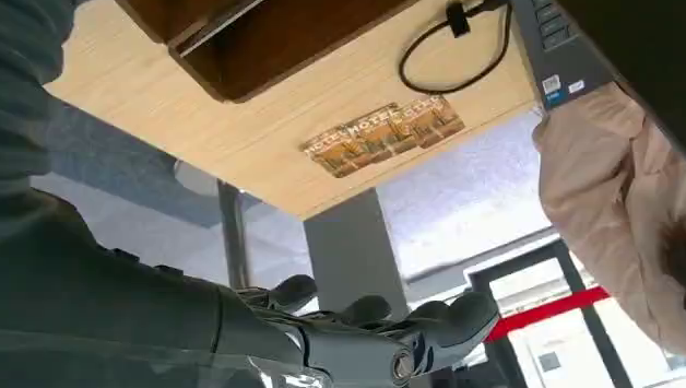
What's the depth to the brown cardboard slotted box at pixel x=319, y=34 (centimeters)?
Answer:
18.8 centimeters
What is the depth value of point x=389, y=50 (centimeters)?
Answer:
38.4 centimeters
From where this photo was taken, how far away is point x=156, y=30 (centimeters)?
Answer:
18.3 centimeters
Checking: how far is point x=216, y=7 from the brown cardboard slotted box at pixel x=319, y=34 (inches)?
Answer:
1.6 inches
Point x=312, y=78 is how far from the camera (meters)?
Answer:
0.394 meters
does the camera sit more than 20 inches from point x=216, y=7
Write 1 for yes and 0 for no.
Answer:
0
